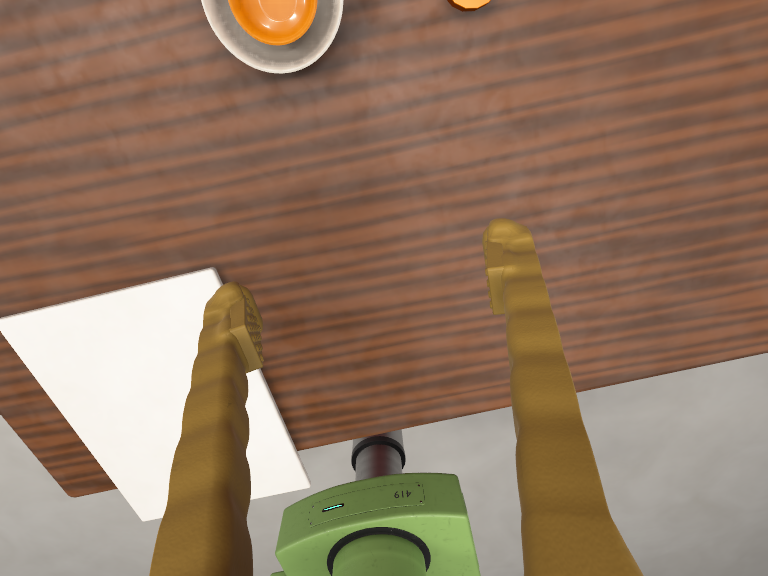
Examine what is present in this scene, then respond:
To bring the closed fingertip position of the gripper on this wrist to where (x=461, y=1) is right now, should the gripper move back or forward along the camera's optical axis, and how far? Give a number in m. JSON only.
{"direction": "forward", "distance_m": 0.198}

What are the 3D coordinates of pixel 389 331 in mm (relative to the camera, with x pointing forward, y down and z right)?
(532, 57, 7)

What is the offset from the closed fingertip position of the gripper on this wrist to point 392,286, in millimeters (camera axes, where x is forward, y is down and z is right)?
(331, 3, 17)

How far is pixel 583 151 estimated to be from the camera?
44.6 centimetres

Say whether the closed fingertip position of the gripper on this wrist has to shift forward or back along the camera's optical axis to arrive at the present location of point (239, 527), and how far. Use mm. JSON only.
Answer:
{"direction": "back", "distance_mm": 98}

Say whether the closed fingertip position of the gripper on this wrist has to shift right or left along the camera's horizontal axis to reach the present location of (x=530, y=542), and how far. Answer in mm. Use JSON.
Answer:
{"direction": "right", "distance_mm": 27}

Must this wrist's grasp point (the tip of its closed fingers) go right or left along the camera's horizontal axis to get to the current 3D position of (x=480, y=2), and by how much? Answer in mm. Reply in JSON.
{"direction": "right", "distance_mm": 95}

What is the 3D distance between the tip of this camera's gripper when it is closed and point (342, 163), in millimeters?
299

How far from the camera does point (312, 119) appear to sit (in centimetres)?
42.0

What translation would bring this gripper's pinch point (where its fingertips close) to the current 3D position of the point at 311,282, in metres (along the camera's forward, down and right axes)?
(0.324, -0.002, -0.082)

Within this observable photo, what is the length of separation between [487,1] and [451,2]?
3.3 cm

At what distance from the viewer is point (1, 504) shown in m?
1.98

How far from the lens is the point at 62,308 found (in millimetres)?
484

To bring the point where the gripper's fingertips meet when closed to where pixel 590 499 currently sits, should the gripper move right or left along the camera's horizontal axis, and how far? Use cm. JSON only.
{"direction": "right", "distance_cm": 3.6}

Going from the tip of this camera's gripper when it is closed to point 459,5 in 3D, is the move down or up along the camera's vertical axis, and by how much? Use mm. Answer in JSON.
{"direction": "up", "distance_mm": 254}

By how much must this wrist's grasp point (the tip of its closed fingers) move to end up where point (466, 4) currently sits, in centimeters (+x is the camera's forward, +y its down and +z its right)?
(19.9, -25.5, 8.2)

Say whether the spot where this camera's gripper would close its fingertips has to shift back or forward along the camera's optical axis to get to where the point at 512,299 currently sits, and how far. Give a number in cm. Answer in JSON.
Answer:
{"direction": "back", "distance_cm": 5.9}

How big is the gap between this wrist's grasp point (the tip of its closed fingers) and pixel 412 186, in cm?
30.3
